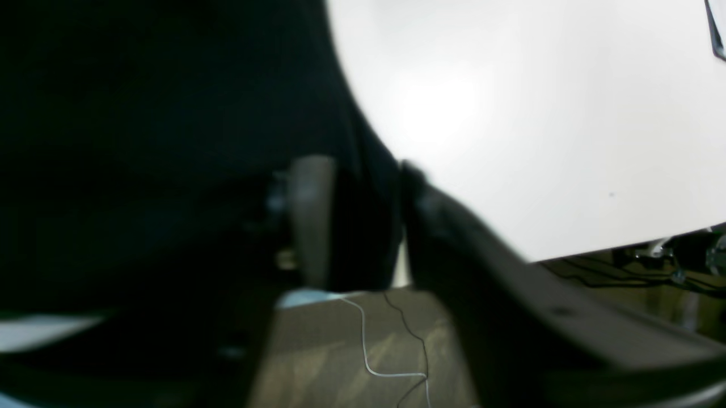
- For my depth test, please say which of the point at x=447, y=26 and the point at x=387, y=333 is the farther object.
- The point at x=387, y=333.
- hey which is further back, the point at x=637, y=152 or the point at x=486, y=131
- The point at x=637, y=152.
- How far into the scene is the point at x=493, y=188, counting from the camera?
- 17.0 centimetres.
